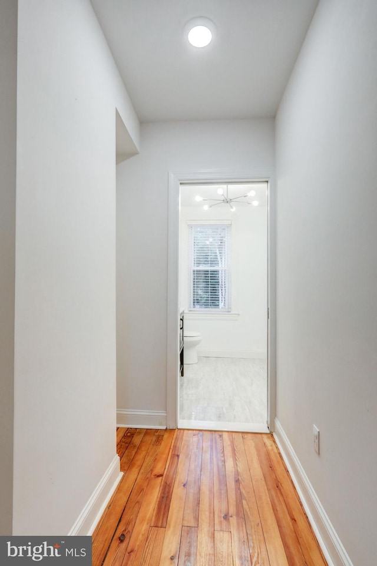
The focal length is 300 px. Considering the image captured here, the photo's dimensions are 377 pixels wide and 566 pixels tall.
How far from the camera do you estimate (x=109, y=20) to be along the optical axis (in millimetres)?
1630

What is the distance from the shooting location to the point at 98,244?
63.8 inches

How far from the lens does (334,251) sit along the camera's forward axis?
1.31 metres

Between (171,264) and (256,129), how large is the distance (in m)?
1.39

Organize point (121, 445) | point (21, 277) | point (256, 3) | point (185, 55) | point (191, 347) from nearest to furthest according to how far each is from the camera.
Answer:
point (21, 277) → point (256, 3) → point (185, 55) → point (121, 445) → point (191, 347)

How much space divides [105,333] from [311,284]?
1182 millimetres

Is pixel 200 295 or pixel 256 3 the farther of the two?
pixel 200 295

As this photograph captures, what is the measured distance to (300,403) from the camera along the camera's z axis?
1.80 metres

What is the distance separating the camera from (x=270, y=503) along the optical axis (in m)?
1.64

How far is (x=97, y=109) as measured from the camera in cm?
162

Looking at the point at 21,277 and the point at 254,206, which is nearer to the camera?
the point at 21,277

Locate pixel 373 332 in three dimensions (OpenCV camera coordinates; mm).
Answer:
(615, 164, 987)

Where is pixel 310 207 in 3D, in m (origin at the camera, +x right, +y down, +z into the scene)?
(0.67, -0.42, 1.64)

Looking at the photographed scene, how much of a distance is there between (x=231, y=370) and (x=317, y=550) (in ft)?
9.74

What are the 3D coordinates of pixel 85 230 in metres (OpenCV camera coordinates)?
(-0.50, -0.26, 1.45)

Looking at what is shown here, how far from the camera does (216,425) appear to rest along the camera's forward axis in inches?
100

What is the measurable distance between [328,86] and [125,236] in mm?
1817

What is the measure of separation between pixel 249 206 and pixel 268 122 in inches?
92.5

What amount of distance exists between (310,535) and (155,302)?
1790 millimetres

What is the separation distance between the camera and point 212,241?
16.8 feet

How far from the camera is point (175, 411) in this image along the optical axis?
2535 mm

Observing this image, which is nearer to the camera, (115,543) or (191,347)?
(115,543)

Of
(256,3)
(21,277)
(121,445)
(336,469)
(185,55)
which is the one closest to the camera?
(21,277)
